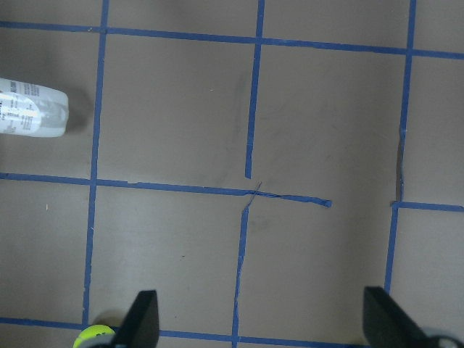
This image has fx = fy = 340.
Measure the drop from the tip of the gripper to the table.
~374 mm
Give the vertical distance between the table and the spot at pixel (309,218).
~0 mm
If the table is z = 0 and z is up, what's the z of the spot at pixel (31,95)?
~74 mm
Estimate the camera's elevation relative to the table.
~532 mm
